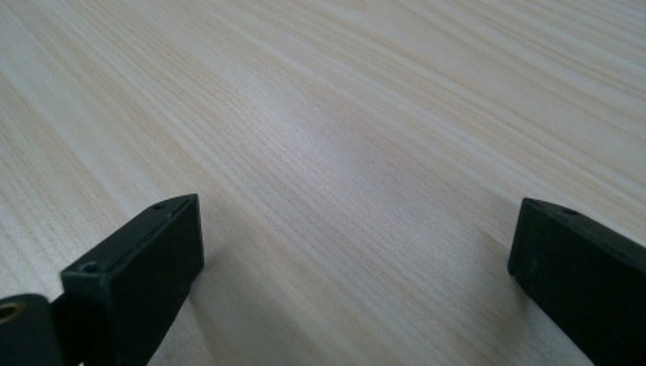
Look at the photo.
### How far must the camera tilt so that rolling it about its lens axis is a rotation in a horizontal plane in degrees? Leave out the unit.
27

